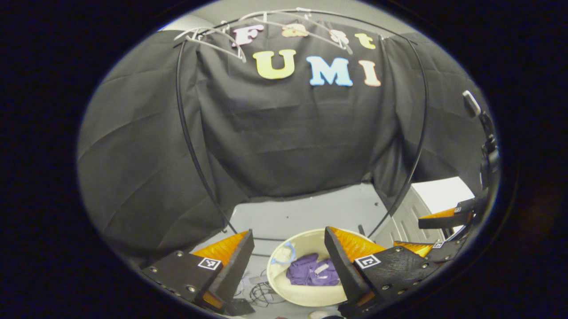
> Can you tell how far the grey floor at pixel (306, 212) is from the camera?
The grey floor at pixel (306, 212) sits about 43.2 inches away.
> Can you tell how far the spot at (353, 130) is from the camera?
The spot at (353, 130) sits about 35.8 inches away.
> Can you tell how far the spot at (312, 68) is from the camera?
The spot at (312, 68) sits about 30.3 inches away.
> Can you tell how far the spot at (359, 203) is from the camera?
The spot at (359, 203) sits about 42.6 inches away.
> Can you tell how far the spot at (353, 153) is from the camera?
The spot at (353, 153) sits about 38.9 inches away.
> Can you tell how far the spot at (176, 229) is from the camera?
The spot at (176, 229) sits about 27.2 inches away.
